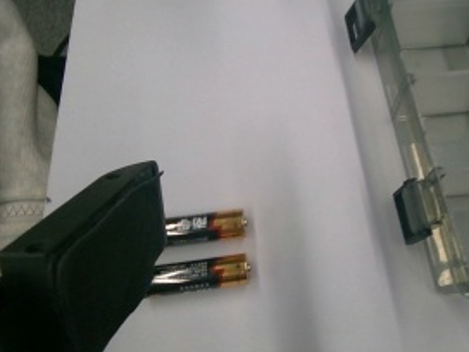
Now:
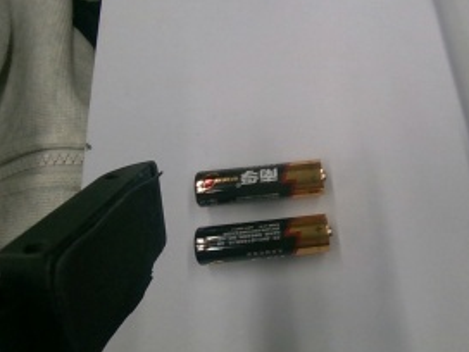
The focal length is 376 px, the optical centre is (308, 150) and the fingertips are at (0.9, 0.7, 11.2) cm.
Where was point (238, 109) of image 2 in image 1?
[178, 167]
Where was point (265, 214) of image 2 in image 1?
[195, 255]
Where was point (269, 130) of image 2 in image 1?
[203, 184]
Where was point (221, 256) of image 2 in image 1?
[159, 290]
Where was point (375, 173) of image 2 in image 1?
[290, 218]
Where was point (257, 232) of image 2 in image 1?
[189, 269]
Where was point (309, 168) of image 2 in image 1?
[233, 216]
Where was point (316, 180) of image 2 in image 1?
[238, 225]
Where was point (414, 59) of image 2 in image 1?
[325, 123]
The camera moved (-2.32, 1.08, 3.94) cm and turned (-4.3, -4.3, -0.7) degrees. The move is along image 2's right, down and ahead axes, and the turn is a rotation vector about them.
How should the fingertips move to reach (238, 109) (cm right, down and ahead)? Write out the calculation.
In image 1: (178, 167)
Lens distortion: small
Corrected for the turn = (178, 167) rotated by (4.3, 4.3, 0.7) degrees = (209, 137)
Disparity in x = 209 - 238 = -29 px
Pixels from centre = 209 - 308 = -99 px
Depth = (focal length × move right - pixels from centre × move ahead) / disparity = (376 × (-2.32) - (-99) × 3.94) / (-29) = (-872.32 - (-390.06)) / (-29) = -482.26 / (-29) = 16.6 cm
Right of the camera = (x - centre x) × depth / focal length = (238 - 308) × 16.6 / 376 = -3.1 cm
Down from the camera = (y - centre y) × depth / focal length = (109 - 150) × 16.6 / 376 = -1.8 cm
From the fingertips = (right, down, depth) - fingertips = (-3.1, -1.8, 16.6) - (0.9, 0.7, 11.2) = (-4.0, -2.5, 5.4) cm
Between the fingers? no
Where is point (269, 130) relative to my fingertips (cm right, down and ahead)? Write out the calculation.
In image 1: (203, 184)
Lens distortion: small
Corrected for the turn = (203, 184) rotated by (4.3, 4.3, 0.7) degrees = (233, 154)
Disparity in x = 233 - 269 = -36 px
Pixels from centre = 233 - 308 = -75 px
Depth = (focal length × move right - pixels from centre × move ahead) / disparity = (376 × (-2.32) - (-75) × 3.94) / (-36) = (-872.32 - (-295.5)) / (-36) = -576.82 / (-36) = 16.0 cm
Right of the camera = (x - centre x) × depth / focal length = (269 - 308) × 16.0 / 376 = -1.7 cm
Down from the camera = (y - centre y) × depth / focal length = (130 - 150) × 16.0 / 376 = -0.9 cm
From the fingertips = (right, down, depth) - fingertips = (-1.7, -0.9, 16.0) - (0.9, 0.7, 11.2) = (-2.6, -1.6, 4.8) cm
Between the fingers? no
